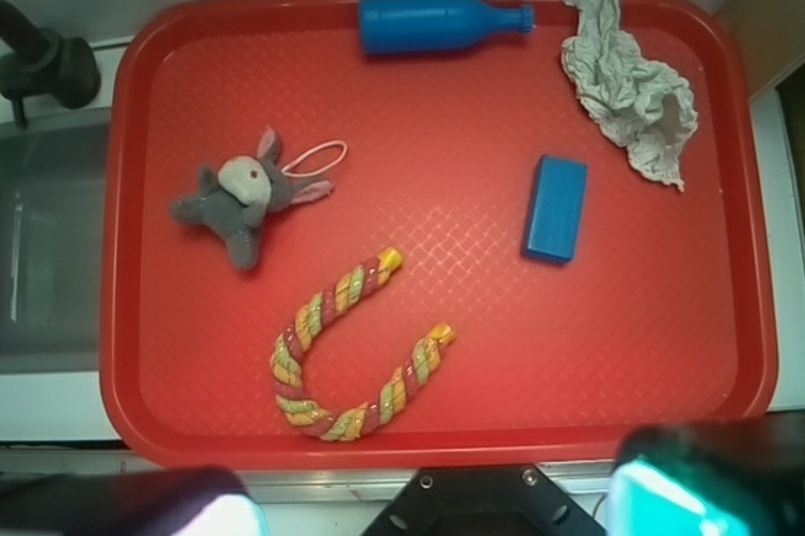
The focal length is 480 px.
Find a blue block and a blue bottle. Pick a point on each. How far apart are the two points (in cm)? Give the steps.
Blue block: pixel (557, 208), depth ~ 27.9 cm
Blue bottle: pixel (436, 25), depth ~ 28.2 cm
Gap across the image ~ 13.3 cm
Depth gap = 28.2 - 27.9 = 0.3 cm
Distance = sqrt(gap across the image**2 + depth gap**2) = sqrt(13.3**2 + 0.3**2) = 13.3 cm
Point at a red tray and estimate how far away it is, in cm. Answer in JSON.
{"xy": [436, 119], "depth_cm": 29.6}
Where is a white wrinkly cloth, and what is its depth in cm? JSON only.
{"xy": [628, 83], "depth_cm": 28.7}
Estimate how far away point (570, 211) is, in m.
0.279
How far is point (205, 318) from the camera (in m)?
0.284
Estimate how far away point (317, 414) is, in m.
0.266
